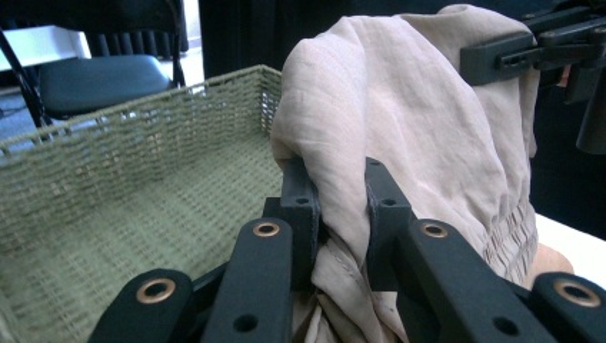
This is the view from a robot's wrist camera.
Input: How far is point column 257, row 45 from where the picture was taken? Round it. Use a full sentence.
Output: Point column 257, row 45 has a depth from the camera of 144 centimetres.
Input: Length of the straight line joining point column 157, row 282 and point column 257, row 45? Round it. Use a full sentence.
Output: The distance separating point column 157, row 282 and point column 257, row 45 is roughly 152 centimetres.
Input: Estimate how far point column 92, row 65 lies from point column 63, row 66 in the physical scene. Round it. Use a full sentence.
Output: The actual distance between point column 63, row 66 and point column 92, row 65 is close to 8 centimetres.
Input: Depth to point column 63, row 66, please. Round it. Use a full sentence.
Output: The photo places point column 63, row 66 at a depth of 104 centimetres.
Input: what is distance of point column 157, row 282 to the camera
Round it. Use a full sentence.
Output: The photo places point column 157, row 282 at a depth of 6 centimetres.
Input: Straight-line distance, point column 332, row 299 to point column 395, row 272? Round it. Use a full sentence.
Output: The vector from point column 332, row 299 to point column 395, row 272 has a length of 2 centimetres.
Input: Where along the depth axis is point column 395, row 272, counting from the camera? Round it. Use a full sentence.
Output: Measured from the camera, point column 395, row 272 is 8 centimetres away.
